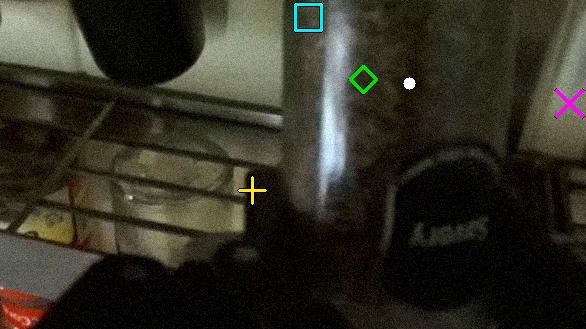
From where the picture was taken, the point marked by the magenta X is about 0.23 m away.
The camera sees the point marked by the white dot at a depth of 0.13 m.
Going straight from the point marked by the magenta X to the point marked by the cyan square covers 0.13 m.
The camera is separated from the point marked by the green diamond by 0.13 m.
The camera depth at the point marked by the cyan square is 0.13 m.
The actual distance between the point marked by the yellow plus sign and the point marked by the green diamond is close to 0.04 m.
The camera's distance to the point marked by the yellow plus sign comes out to 0.15 m.
